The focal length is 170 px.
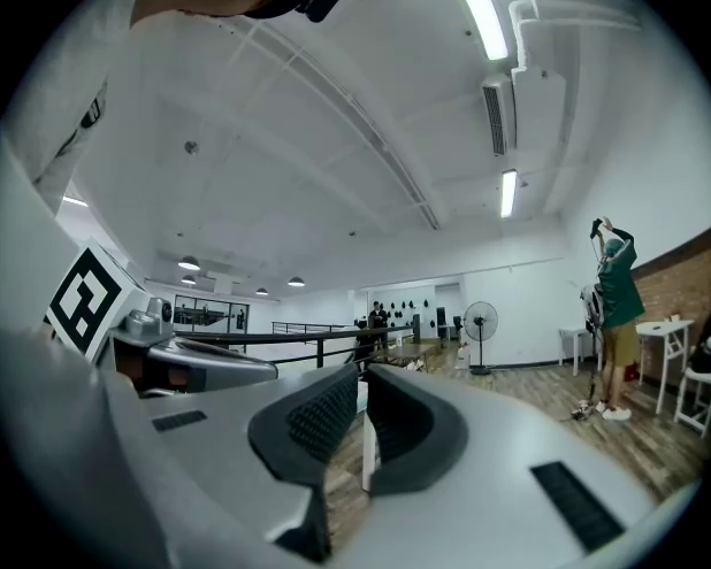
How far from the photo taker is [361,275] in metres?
4.991

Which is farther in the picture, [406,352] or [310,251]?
[310,251]

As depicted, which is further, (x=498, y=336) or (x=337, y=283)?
(x=337, y=283)

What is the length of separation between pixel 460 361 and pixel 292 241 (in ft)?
17.379

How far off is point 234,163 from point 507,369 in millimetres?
6017

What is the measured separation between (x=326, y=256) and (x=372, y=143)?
426.2 centimetres

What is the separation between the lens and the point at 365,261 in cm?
498.6

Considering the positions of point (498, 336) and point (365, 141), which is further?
point (498, 336)

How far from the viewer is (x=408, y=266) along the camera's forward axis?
4.191 metres

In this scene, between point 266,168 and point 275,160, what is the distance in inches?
10.17

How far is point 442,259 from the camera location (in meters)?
3.703

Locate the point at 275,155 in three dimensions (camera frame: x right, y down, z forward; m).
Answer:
(-1.216, -1.917, 2.104)

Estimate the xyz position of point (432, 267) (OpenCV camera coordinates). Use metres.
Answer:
(1.800, -0.403, 3.843)

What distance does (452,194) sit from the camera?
2.753 m

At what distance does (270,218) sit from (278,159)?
176.4 cm

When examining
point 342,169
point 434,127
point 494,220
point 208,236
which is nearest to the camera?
point 434,127

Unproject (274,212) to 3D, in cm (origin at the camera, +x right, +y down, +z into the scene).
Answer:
(-180.1, -158.9, 346.8)

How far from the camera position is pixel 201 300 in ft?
17.532

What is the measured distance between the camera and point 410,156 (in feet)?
6.704

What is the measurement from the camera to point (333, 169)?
8.276 ft

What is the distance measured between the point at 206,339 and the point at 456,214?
4482 mm

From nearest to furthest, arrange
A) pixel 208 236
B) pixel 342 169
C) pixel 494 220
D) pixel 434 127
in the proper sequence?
pixel 434 127
pixel 342 169
pixel 494 220
pixel 208 236

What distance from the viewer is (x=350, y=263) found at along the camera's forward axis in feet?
17.263
